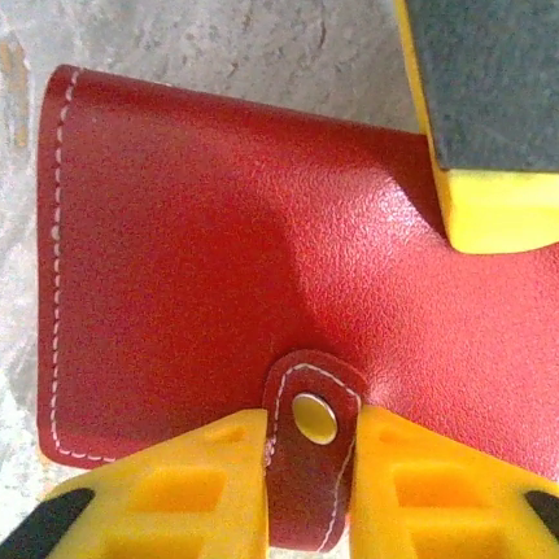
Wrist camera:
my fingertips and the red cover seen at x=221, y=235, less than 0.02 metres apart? no
